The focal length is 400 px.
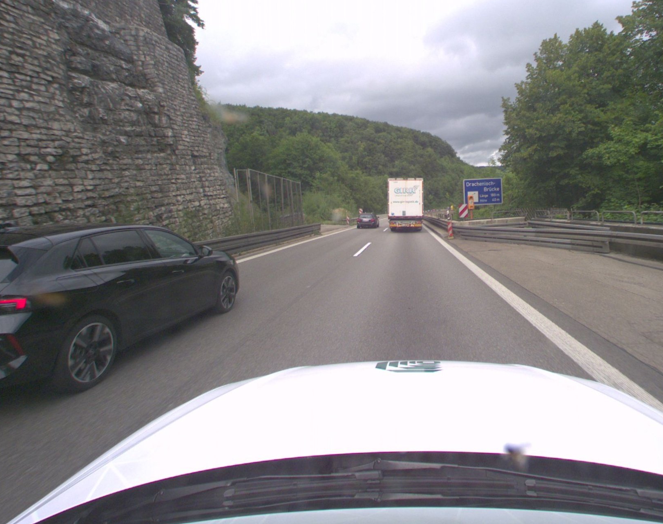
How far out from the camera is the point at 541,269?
9089mm

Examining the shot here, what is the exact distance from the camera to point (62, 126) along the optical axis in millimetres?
10583

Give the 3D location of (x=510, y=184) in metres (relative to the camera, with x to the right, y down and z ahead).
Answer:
(16.84, -7.08, 34.32)

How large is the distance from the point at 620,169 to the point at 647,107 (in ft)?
10.9

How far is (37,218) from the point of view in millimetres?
9473

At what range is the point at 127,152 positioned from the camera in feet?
42.2

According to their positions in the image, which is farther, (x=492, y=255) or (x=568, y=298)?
(x=492, y=255)

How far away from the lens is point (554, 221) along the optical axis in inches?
628

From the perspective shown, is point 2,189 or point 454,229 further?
point 454,229

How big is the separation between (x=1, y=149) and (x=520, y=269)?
37.8 feet

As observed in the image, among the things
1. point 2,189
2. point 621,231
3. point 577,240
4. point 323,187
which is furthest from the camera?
point 323,187

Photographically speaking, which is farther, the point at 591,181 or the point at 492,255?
the point at 591,181

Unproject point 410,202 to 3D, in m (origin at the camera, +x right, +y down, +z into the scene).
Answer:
(5.68, -4.09, 27.07)

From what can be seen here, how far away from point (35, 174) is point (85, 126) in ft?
7.74

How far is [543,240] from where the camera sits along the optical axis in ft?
45.9

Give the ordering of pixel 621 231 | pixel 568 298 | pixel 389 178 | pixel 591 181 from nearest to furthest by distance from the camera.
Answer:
pixel 568 298 < pixel 621 231 < pixel 591 181 < pixel 389 178

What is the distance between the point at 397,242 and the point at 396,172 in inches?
363

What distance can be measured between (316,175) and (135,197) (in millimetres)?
68648

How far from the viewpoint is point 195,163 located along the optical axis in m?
16.7

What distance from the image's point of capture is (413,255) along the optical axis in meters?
13.7

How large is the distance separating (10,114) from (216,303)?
21.1ft

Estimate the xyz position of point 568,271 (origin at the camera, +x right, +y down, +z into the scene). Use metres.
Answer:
(5.55, 0.27, 8.51)

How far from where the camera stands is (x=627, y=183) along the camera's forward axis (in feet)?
58.9
